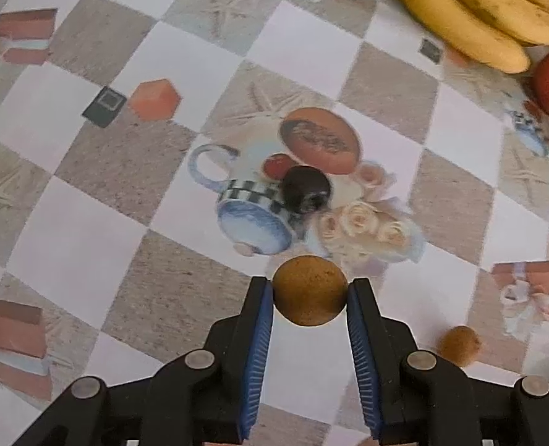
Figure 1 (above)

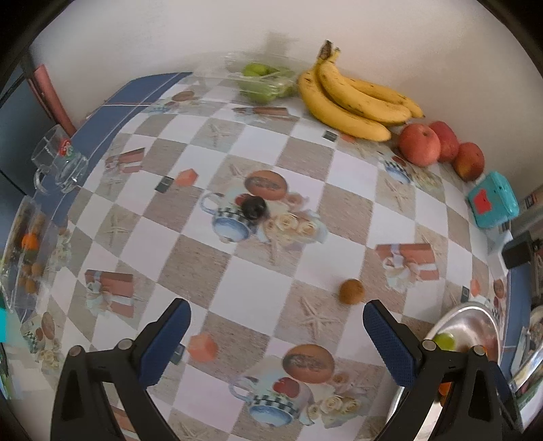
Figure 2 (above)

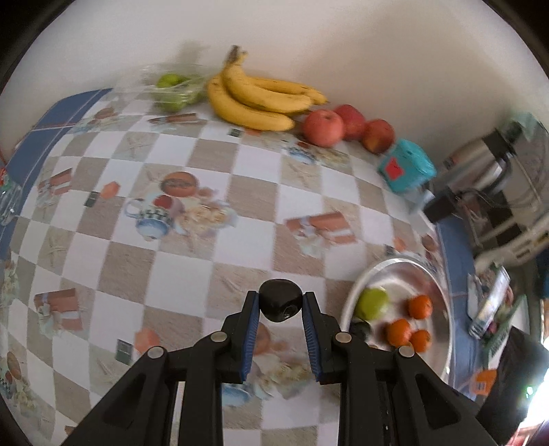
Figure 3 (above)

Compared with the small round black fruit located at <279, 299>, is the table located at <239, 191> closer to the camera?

No

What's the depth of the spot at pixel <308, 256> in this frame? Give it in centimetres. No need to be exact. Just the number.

26

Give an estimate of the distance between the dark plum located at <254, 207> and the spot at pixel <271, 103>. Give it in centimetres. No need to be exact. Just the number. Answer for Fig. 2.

23

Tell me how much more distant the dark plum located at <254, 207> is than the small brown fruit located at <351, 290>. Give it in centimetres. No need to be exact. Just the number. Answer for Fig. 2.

3

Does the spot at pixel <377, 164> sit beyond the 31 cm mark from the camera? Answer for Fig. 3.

Yes

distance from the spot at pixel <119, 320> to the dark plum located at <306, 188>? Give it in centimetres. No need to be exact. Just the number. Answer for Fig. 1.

12

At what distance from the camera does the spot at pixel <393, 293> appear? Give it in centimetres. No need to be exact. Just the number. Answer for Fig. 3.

27

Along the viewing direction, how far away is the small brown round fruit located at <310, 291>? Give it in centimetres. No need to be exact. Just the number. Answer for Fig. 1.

12

